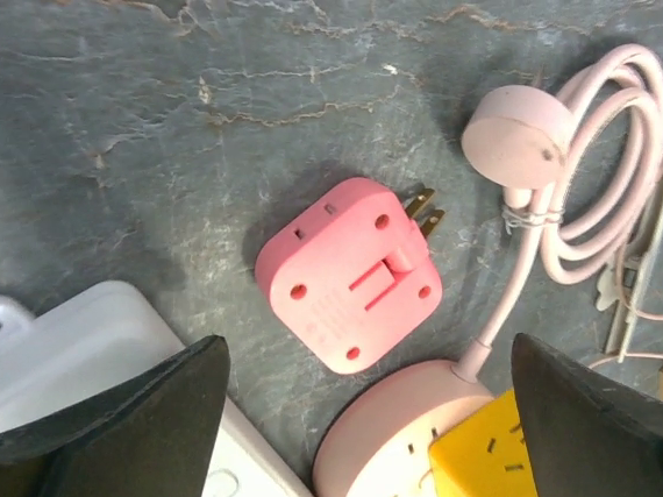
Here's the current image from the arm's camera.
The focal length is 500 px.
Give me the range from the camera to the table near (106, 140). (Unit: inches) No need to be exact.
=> 5 inches
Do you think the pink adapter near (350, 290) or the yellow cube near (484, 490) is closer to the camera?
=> The pink adapter
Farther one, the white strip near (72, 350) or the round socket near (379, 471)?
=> The round socket
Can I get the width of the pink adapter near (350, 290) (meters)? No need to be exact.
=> 0.06 meters
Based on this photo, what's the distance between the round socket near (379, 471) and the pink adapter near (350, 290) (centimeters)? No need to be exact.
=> 9 centimeters
